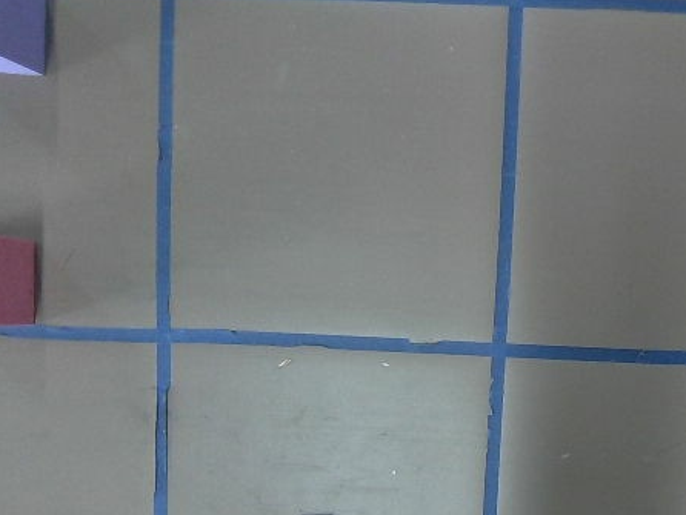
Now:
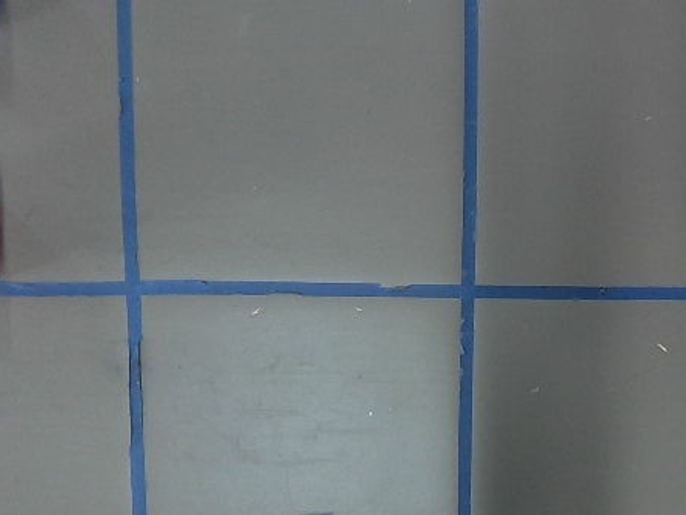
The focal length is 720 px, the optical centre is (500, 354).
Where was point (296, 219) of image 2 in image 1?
[326, 270]
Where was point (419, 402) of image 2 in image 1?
[444, 462]
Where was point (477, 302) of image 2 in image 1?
[508, 361]
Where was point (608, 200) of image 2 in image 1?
[651, 259]
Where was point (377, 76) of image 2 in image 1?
[414, 126]
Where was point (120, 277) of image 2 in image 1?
[152, 324]
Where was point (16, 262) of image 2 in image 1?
[52, 306]
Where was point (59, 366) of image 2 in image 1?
[89, 410]
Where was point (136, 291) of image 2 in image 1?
[166, 338]
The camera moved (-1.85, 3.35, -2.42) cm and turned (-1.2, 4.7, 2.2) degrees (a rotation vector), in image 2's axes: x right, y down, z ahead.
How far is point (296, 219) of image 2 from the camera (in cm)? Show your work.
In image 1: (326, 270)
Lens distortion: small
Without the rotation = (326, 270) rotated by (1.2, -4.7, -2.2) degrees = (258, 261)
Parallax in y = 261 − 219 = 42 px
Pixels from centre = 261 − 354 = -93 px
Depth = (focal length × move down − pixels from centre × move ahead) ÷ parallax = (720 × 3.35 − (-93) × (-2.42)) ÷ 42 = (2412 − 225.06) ÷ 42 = 2186.94 ÷ 42 = 52.1 cm
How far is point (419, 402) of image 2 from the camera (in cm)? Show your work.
In image 1: (444, 462)
Lens distortion: small
Without the rotation = (444, 462) rotated by (1.2, -4.7, -2.2) degrees = (388, 451)
Parallax in y = 451 − 402 = 49 px
Pixels from centre = 451 − 354 = 97 px
Depth = (focal length × move down − pixels from centre × move ahead) ÷ parallax = (720 × 3.35 − 97 × (-2.42)) ÷ 49 = (2412 − (-234.74)) ÷ 49 = 2646.74 ÷ 49 = 54.0 cm
